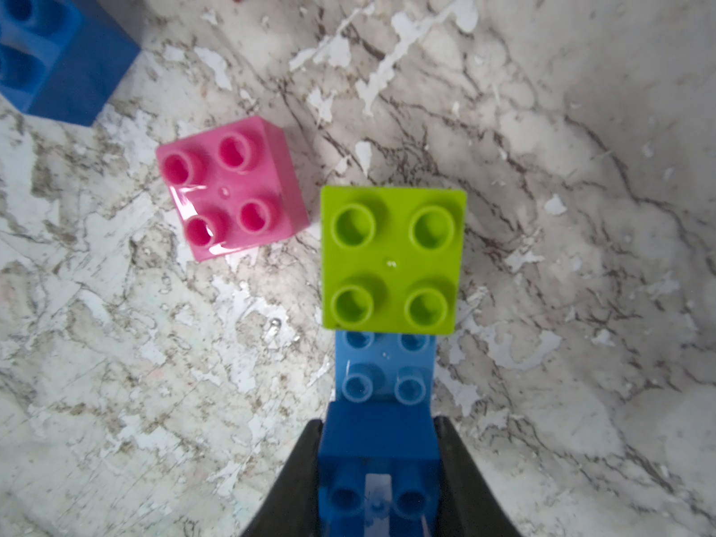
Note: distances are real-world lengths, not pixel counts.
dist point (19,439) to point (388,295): 0.18m
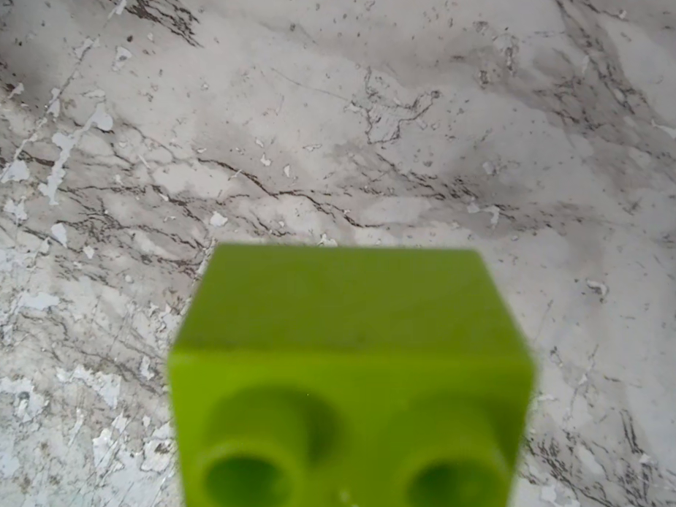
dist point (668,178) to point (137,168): 0.24m
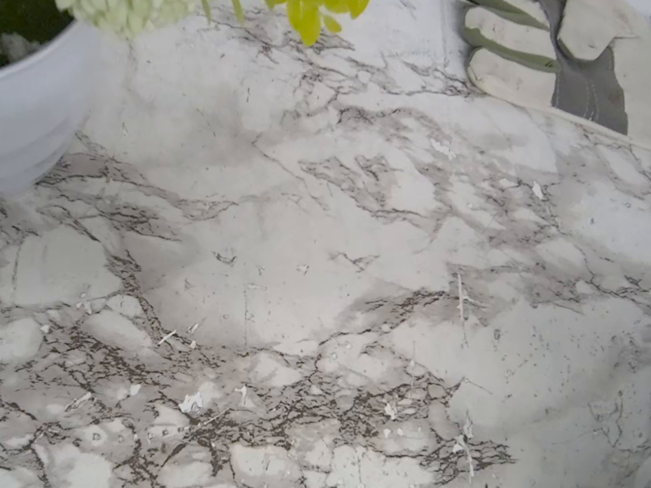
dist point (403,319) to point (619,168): 0.25m
